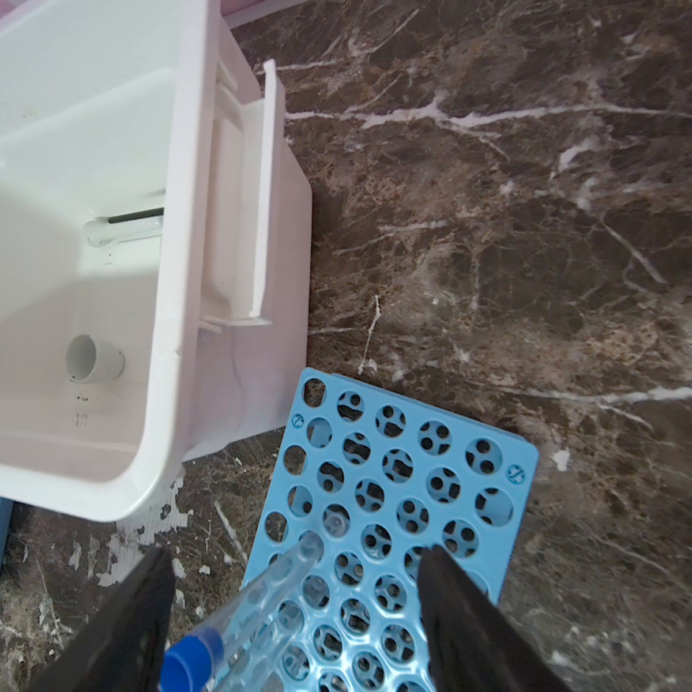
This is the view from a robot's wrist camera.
Distance the end effector must still advance to draw level with the rack at (401, 479)?
Answer:
0.095 metres.
How close are the fingertips to the white cup at (93, 358), distance-wise?
Answer:
0.312 metres.
If you want to line up with the tube at (263, 598), is it a left or a right move?
Answer:
Left.
